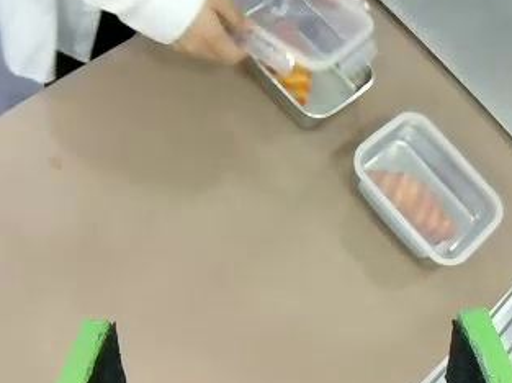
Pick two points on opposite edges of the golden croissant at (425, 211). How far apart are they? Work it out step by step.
Physical span ≈ 11.8 cm
Edges: (389, 172), (450, 238)
Apparent span = √((450 − 389)² + (238 − 172)²) = 90 px
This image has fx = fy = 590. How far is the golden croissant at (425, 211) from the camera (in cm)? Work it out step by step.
Distance from the camera = focal length × physical span / apparent span = 590 × 11.8 / 90 = 77.4 cm
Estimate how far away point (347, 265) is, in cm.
72.6
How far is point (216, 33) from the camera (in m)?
0.67
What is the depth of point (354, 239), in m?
0.74
